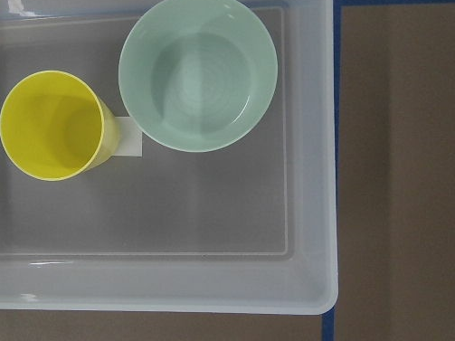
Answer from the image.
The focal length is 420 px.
### Teleop here, how wide is the pale green bowl so I can set the jaws? Reply in plain English.
That'd be about 12.0 centimetres.

### The pale green bowl — depth? Reply in plain English.
Somewhere near 35.8 centimetres.

